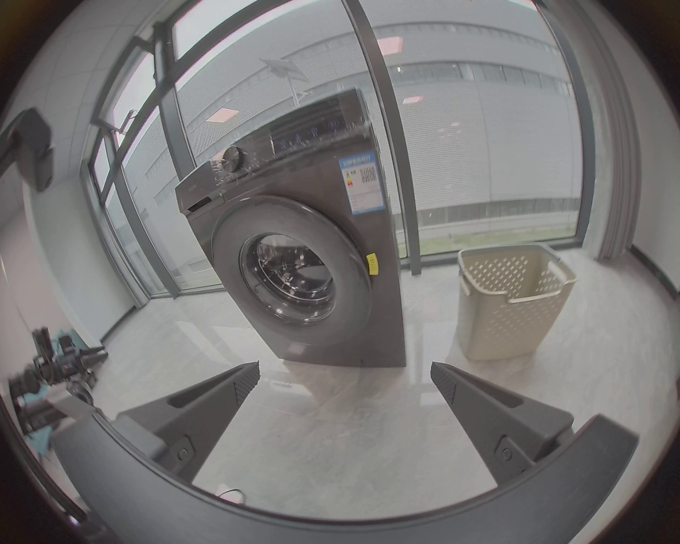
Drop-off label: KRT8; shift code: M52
Which has the lower depth value, the spot at (203, 247) or the basket at (509, 301)? Reply in plain English.
=> Comparing the spot at (203, 247) with the basket at (509, 301), the nearer to the camera is the basket at (509, 301).
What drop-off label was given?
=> KRT8
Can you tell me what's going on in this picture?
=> A dark front-loading washing machine stands beside a beige plastic basket in front of tall windows, with a gripper's two dark jaws in the foreground.
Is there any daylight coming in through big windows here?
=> Yes, through large windows.
Which lies at a shorter distance from the camera: the spot at (427, 222) or the machine at (298, 276)? Reply in plain English.
=> The spot at (427, 222) and the machine at (298, 276) differ in depth, and the closer of them is the machine at (298, 276).
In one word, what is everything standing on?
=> Floor
